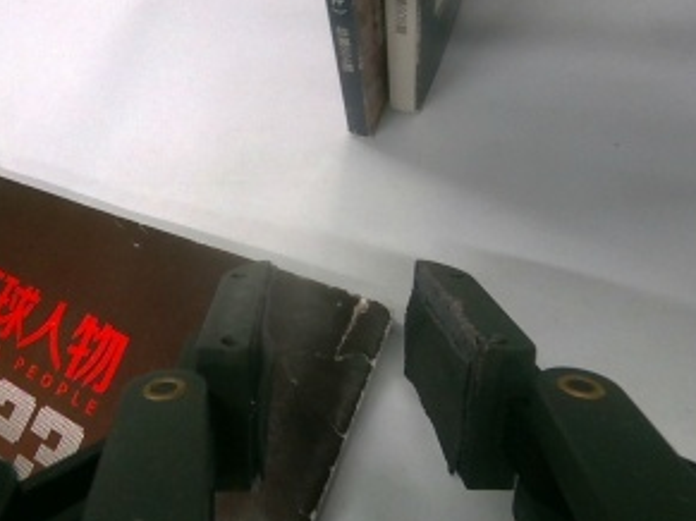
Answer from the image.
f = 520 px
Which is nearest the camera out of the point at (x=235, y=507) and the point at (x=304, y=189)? Pretty sure it's the point at (x=235, y=507).
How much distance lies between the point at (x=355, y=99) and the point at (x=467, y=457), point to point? Roughly 8.8 cm.
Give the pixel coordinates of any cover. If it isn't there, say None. (x=29, y=340)
